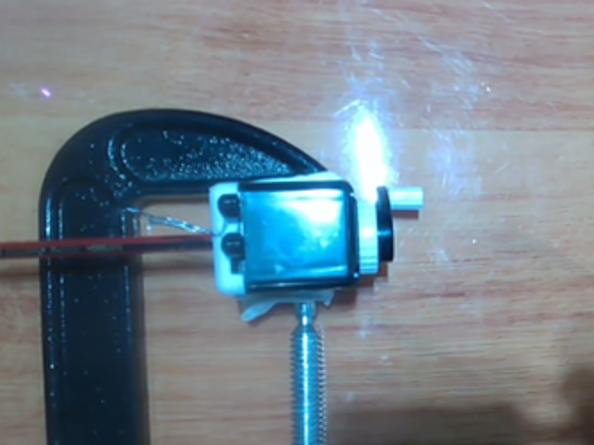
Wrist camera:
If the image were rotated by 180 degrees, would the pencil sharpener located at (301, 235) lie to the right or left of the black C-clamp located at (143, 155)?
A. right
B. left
B. left
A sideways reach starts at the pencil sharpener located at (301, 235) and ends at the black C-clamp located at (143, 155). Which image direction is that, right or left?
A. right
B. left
B. left
